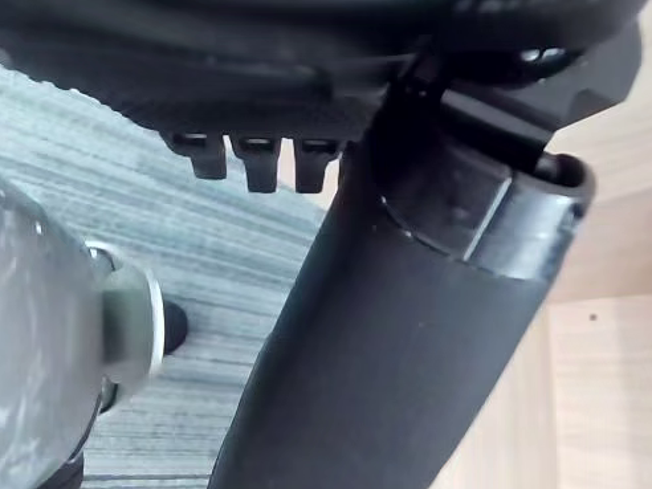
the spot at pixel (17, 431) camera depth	11.5 cm
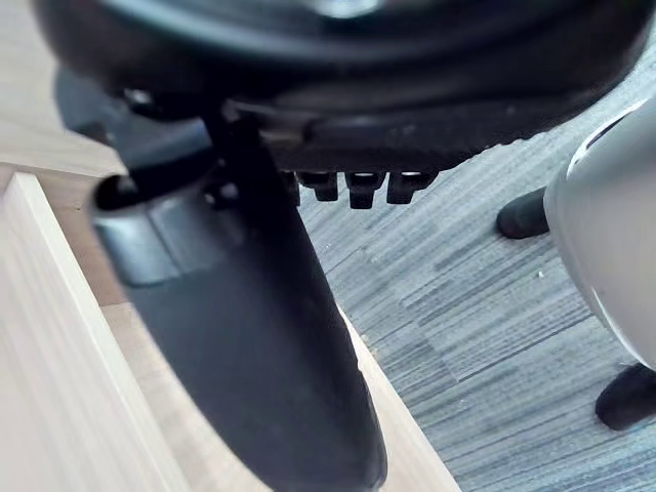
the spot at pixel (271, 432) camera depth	6.5 cm
